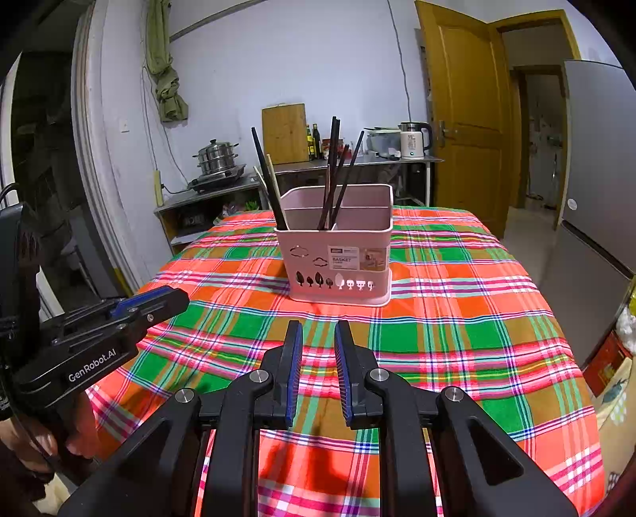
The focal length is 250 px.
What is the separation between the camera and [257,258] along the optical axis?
0.460 m

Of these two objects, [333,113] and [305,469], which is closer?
[305,469]

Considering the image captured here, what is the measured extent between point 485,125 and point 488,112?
0.381ft

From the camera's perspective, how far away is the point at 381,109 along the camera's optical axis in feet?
4.978

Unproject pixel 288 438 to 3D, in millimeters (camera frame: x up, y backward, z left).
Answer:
(-156, -183, 25)

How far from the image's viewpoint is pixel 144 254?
48.29 inches

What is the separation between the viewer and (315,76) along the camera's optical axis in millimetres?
1376

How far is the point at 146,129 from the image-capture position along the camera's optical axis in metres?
1.109

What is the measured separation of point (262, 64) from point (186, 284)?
1.752 m

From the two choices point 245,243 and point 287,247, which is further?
point 245,243

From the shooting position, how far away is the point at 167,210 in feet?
4.518

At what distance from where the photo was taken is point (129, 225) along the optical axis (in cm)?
107.4

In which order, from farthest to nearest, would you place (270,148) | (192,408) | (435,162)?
(270,148) > (435,162) > (192,408)

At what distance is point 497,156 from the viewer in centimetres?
137.2

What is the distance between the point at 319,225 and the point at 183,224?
155.2cm

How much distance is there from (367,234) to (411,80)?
1.923 m

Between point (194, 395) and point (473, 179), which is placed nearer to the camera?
point (194, 395)

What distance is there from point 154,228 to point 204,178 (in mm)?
453

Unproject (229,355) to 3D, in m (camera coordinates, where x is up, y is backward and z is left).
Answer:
(-0.110, -0.277, 0.107)

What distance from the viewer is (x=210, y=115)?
1.447m

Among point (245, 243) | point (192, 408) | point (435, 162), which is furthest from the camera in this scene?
point (435, 162)

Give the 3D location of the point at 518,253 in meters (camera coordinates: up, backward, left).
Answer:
(0.119, -1.565, -1.737)

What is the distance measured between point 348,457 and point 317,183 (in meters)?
1.699
